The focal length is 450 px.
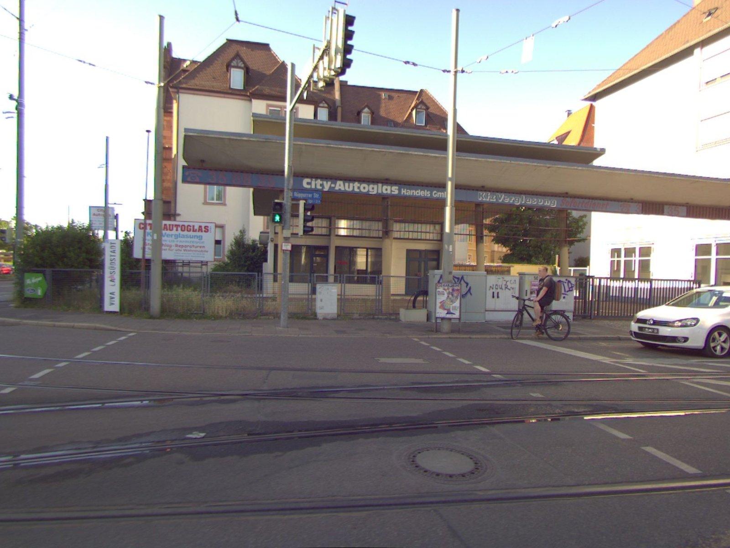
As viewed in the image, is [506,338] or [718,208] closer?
[506,338]

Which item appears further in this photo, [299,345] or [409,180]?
[409,180]

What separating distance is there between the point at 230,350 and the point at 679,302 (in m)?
9.39

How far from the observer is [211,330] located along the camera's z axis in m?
9.79

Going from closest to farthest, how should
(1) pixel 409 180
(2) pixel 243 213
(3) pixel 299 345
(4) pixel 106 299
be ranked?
(3) pixel 299 345, (4) pixel 106 299, (1) pixel 409 180, (2) pixel 243 213

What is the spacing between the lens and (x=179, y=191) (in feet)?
101

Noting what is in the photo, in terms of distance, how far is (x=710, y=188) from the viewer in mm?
16866

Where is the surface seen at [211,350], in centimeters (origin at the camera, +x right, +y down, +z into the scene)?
(-252, 121, 727)

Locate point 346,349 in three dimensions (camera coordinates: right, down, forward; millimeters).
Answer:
(-344, 1276, 7898)

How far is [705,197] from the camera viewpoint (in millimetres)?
17479

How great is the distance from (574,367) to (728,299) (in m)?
4.94

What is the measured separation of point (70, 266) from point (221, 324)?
24.8ft

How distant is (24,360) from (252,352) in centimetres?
315

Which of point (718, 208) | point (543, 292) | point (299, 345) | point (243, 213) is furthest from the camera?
point (243, 213)

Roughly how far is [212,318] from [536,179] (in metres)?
11.4

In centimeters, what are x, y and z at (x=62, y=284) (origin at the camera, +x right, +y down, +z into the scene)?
(-942, 32, 1374)

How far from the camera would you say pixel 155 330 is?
9284mm

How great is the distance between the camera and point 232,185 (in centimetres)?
3161

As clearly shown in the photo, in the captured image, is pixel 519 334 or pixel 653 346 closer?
pixel 653 346

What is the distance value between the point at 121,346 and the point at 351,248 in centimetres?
2125

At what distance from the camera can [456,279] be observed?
11764 mm

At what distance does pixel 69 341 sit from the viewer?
7.77 metres

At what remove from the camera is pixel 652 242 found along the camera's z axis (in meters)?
24.5
